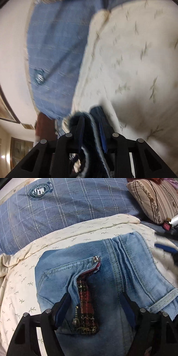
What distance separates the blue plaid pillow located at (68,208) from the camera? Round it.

35 centimeters

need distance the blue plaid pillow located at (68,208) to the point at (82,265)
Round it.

39 centimeters

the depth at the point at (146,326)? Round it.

4 centimeters

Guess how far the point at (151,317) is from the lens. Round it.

5 centimeters

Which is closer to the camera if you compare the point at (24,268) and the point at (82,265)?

The point at (82,265)

